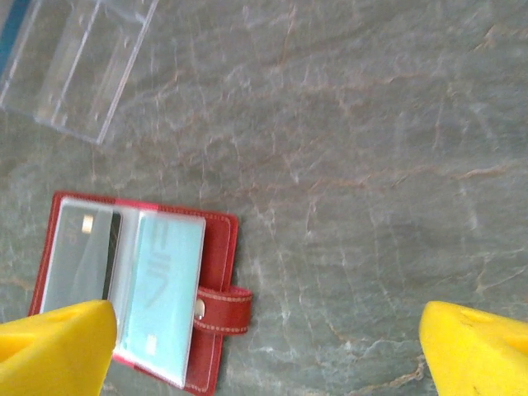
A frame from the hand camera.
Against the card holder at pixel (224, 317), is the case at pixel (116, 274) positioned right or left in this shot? left
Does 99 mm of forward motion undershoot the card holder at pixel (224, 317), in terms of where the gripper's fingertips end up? no
